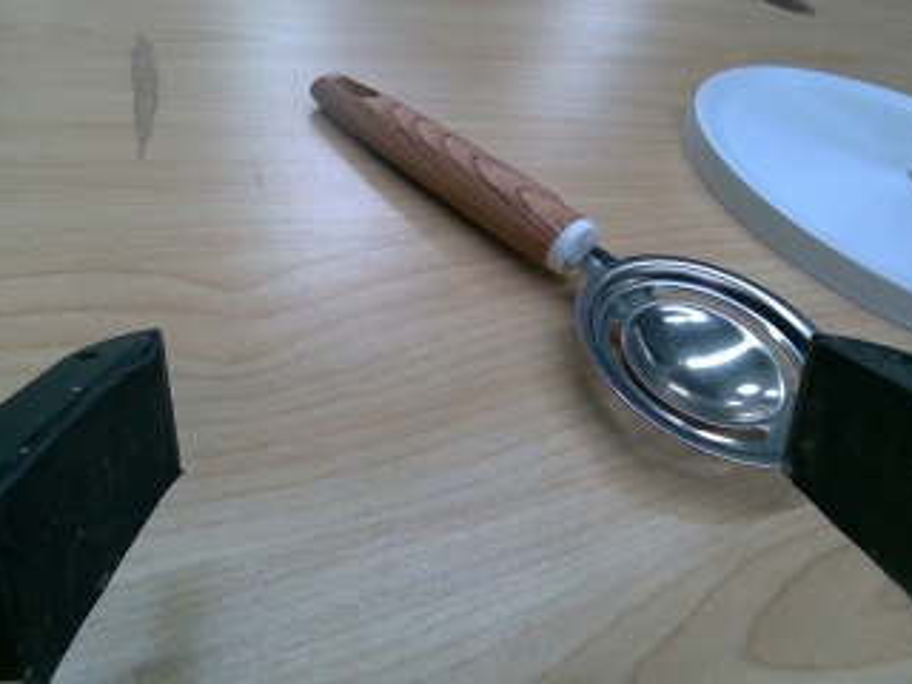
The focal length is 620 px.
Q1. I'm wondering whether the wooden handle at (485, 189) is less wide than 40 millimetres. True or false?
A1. True.

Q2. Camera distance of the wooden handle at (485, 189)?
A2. 185 millimetres.

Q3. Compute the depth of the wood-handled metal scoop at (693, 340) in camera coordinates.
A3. 158 millimetres.

